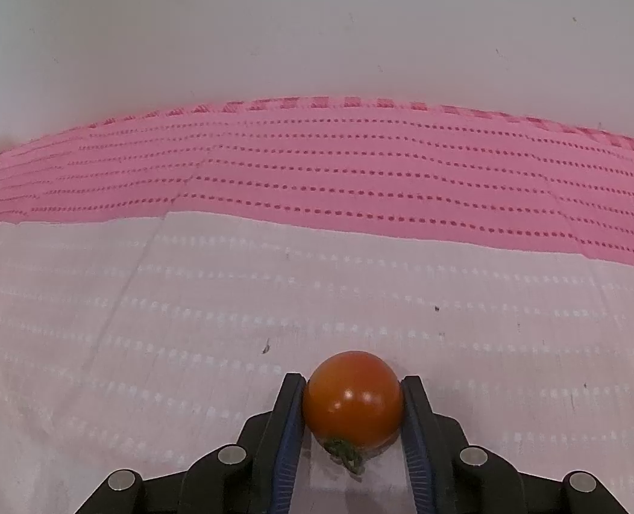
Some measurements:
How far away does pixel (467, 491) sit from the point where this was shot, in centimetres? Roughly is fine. 6 cm
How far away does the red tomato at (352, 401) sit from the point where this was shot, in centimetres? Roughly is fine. 10 cm
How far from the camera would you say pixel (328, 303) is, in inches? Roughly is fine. 6 in
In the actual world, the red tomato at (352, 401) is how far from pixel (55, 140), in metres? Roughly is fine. 0.39 m
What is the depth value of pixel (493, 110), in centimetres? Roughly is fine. 27 cm
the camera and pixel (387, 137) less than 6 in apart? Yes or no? no
